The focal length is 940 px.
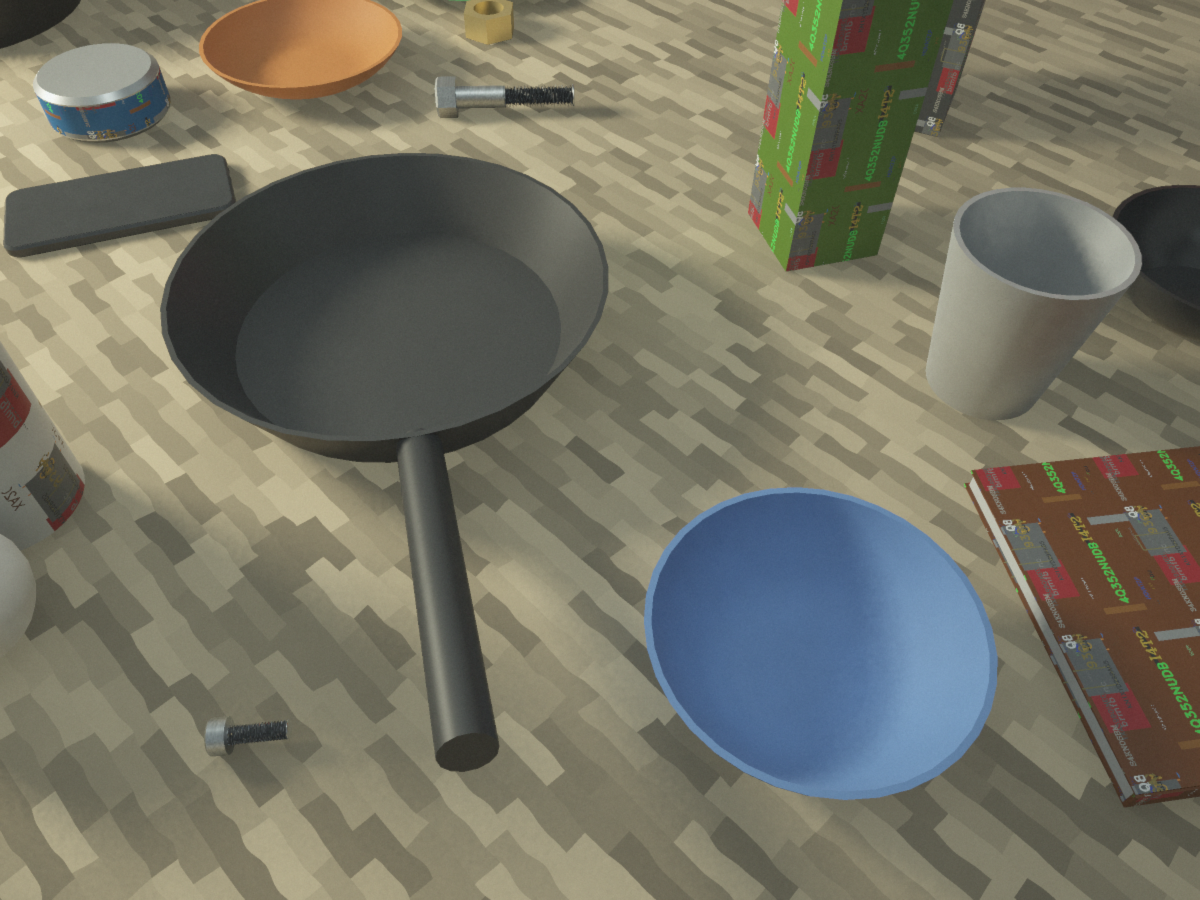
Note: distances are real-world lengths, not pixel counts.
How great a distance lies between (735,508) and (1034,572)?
14.5 cm

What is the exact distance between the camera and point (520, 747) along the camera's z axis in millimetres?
388

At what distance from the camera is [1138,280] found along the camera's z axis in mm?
528

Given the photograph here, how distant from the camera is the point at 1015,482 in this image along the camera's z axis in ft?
1.53

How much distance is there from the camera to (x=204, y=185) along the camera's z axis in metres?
0.63

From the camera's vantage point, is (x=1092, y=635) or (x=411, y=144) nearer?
(x=1092, y=635)

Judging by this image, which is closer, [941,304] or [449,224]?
[941,304]

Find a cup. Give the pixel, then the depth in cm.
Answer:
(1010,322), 45.0 cm

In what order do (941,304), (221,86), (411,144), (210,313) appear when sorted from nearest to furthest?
(941,304)
(210,313)
(411,144)
(221,86)

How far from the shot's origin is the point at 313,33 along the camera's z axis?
2.513ft

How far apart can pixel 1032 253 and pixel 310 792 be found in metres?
0.44

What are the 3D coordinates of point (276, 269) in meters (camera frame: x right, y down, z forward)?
(-0.197, -0.110, 0.571)

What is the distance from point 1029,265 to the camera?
0.51 metres

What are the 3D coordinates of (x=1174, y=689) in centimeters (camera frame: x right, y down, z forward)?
(24.3, 10.1, 39.6)

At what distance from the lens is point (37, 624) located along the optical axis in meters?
0.42

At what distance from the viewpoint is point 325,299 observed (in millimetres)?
561

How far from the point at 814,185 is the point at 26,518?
444mm

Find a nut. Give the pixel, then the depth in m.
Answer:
(489,20), 0.760 m

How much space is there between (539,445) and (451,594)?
0.482ft
